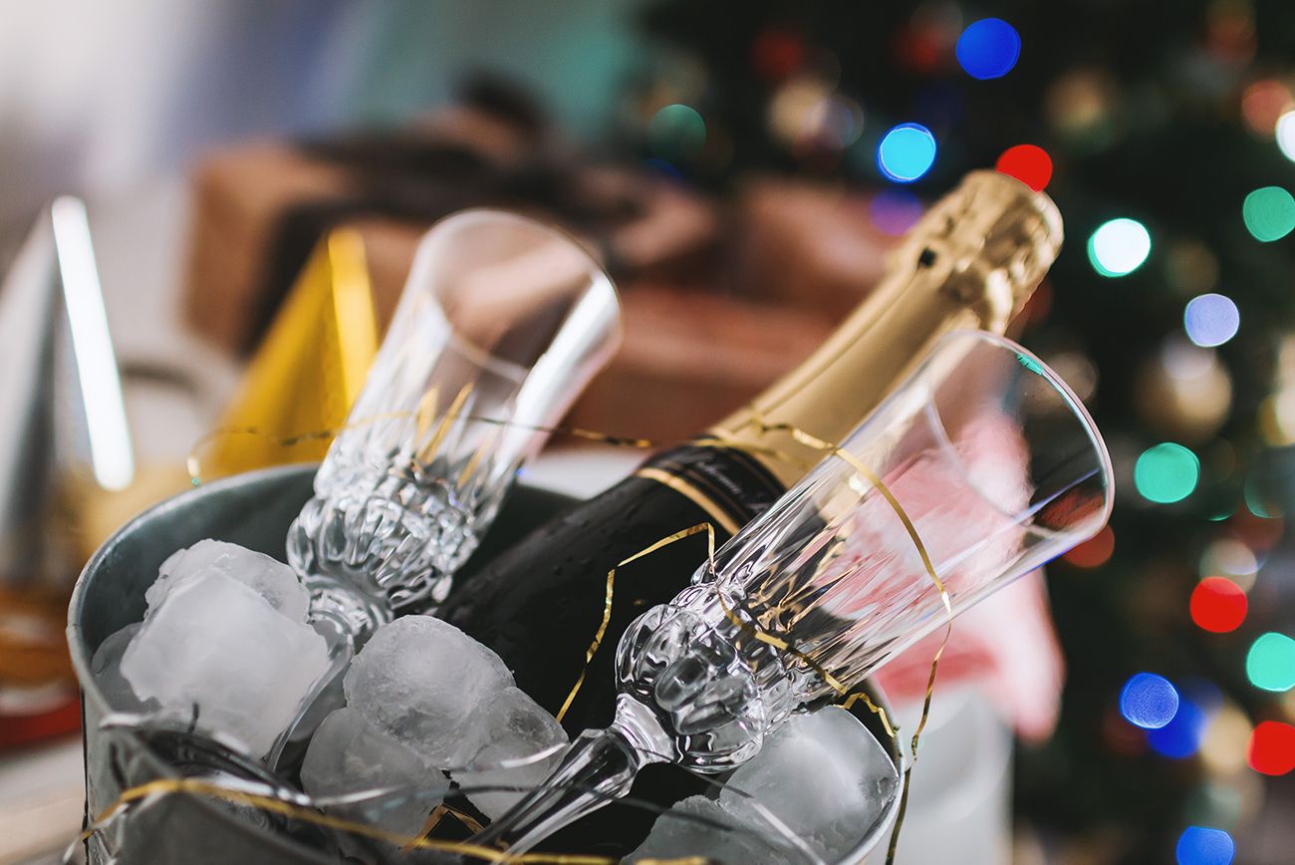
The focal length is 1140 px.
Q: depth check: the second champagne glass at (843, 570) vs the gold foil bottle neck at (910, 314), which is farther
A: gold foil bottle neck
Q: Tell me the distance from the viewpoint to the champagne bottle. In cm, please. Leave out the unit.
A: 34.8
